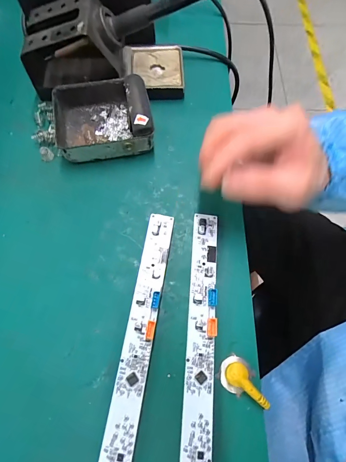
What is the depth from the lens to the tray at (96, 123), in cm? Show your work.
Opposite edges: (54, 127), (151, 112)
Actual span parallel to the image plane ≈ 9.8 cm
Span in pixels = √((151 - 54)² + (127 - 112)²) = 98 px
Focal length ≈ 280 px
Depth = focal length · actual span / span in pixels = 280 · 9.8 / 98 = 28.0 cm
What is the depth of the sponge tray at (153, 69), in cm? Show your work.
Opposite edges: (125, 71), (184, 71)
Actual span parallel to the image plane ≈ 6.7 cm
Span in pixels = 184 - 125 = 59 px
Depth = focal length · actual span / span in pixels = 280 · 6.7 / 59 = 31.8 cm
